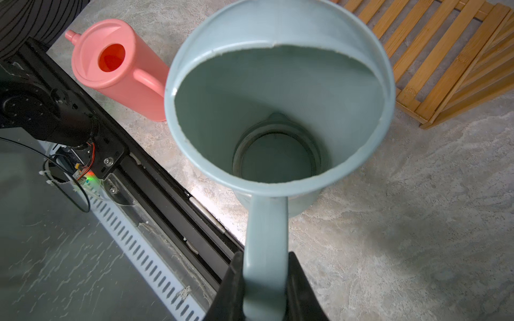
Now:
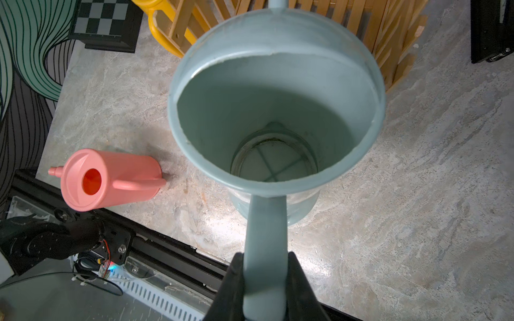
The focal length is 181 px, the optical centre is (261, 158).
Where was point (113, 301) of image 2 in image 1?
[74, 215]
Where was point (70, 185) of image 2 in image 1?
[85, 52]
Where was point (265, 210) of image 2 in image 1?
moved
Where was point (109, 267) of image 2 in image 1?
[86, 175]
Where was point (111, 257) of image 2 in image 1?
[93, 166]
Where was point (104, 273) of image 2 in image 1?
[77, 178]
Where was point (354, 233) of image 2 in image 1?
[383, 251]
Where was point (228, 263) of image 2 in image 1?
[221, 229]
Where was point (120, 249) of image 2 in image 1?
[106, 161]
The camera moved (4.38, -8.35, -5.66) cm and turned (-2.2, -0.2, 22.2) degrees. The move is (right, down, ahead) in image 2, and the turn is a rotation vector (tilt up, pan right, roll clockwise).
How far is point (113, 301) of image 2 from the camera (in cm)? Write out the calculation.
In image 1: (74, 215)
Lens distortion: small, but non-square pixels can throw off triangulation
Depth by eye ≈ 39.1 cm
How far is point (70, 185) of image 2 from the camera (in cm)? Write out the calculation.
In image 1: (85, 52)
Lens distortion: small, but non-square pixels can throw off triangulation
Depth by eye ≈ 28.8 cm
